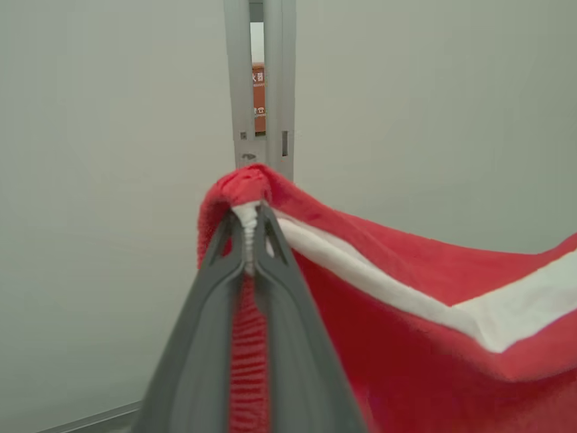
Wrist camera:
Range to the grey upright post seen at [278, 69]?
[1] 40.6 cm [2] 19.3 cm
1
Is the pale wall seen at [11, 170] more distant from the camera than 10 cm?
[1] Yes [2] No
1
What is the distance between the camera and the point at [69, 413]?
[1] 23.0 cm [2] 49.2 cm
2
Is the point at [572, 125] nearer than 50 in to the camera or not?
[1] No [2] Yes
2
